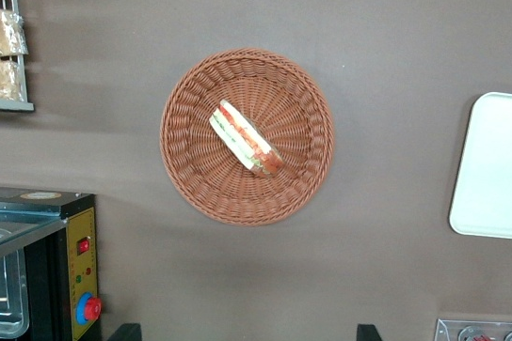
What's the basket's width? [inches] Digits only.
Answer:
11.5
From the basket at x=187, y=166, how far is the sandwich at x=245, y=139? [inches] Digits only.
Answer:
5.8
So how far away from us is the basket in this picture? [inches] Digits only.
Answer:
25.7
